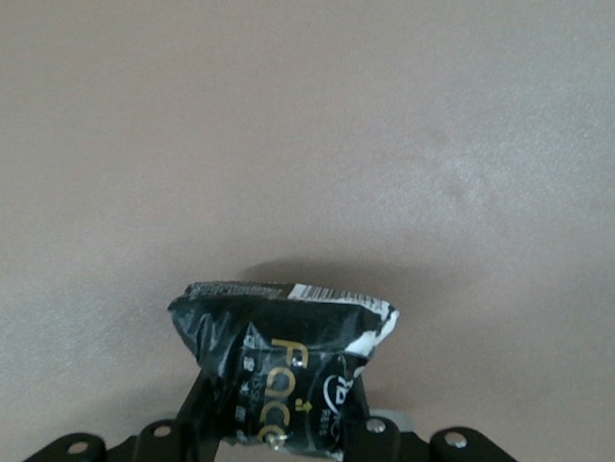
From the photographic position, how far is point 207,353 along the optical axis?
0.127m

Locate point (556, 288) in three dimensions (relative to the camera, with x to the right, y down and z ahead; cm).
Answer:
(9.4, 2.1, 16.8)

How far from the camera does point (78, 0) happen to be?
19.5 centimetres

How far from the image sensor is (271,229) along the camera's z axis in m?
0.182

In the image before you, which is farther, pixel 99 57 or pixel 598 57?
pixel 99 57

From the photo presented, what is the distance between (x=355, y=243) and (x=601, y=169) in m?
0.096

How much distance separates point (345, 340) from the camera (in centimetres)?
12.2

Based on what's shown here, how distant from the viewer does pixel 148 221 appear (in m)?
0.189

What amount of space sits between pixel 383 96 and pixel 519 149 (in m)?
0.056

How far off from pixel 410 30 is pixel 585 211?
9.6 cm

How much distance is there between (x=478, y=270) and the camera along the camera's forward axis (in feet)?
0.564

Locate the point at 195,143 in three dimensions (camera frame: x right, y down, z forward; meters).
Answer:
(-0.046, -0.036, 0.187)

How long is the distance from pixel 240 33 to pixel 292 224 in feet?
0.270

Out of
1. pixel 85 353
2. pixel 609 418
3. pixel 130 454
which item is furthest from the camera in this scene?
pixel 85 353

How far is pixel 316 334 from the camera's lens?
122mm

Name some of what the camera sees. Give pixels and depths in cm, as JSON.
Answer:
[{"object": "wrapper", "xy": [283, 352], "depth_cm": 12.2}]

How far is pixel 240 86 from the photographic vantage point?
7.28 inches

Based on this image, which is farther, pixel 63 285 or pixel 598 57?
pixel 63 285
